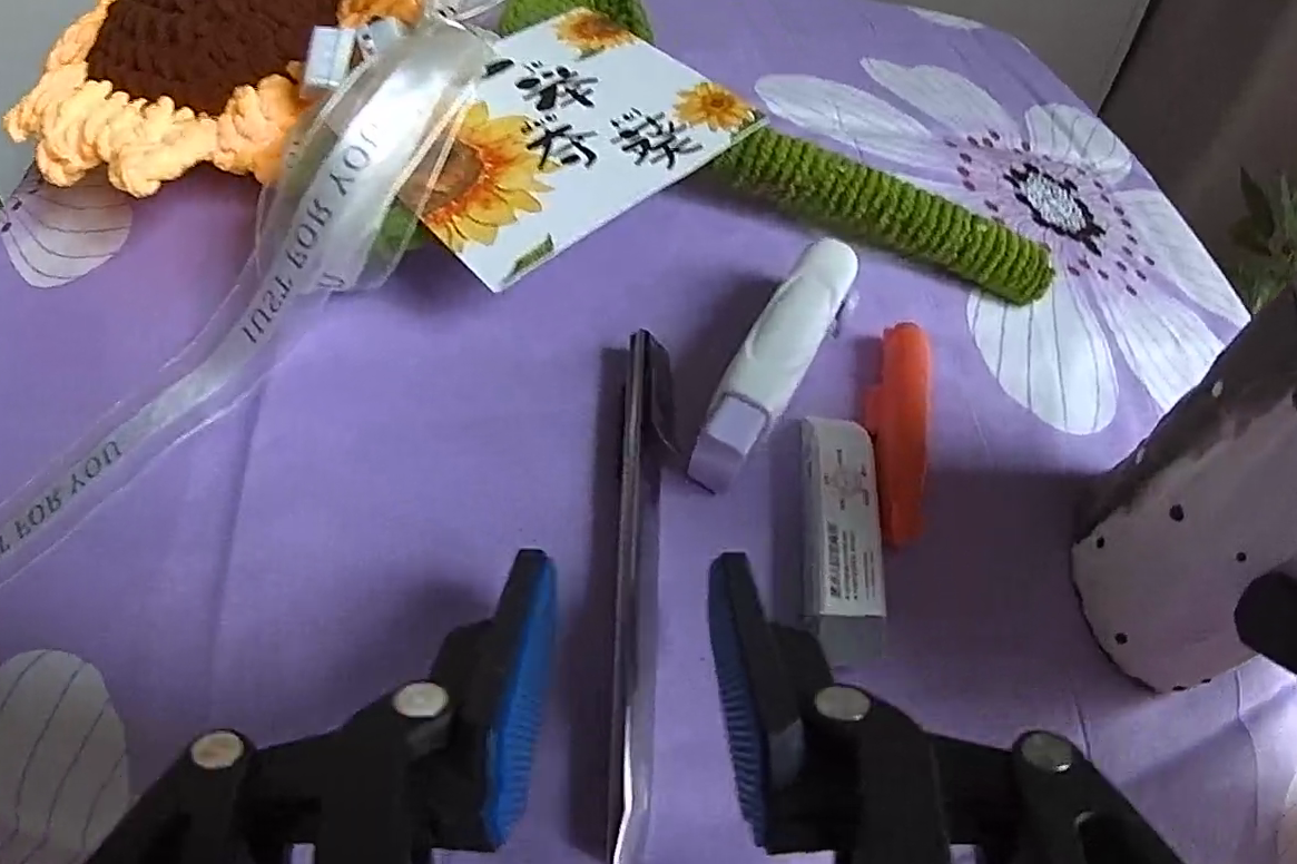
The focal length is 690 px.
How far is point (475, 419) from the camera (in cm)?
16.2
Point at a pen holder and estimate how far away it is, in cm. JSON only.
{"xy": [1167, 529], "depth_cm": 11.8}
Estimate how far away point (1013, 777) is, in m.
0.063
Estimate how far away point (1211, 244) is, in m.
0.572
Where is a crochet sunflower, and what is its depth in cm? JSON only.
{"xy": [177, 71], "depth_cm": 17.6}
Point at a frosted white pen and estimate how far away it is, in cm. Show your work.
Pixel: (777, 353)
Edge pixels: (741, 346), (801, 381)
Size in the image = √((801 − 741)² + (381 − 346)²) = 69 px
Real size ≈ 1.6 cm
Depth = focal length × real size / size in the image = 690 × 1.6 / 69 = 16.0 cm
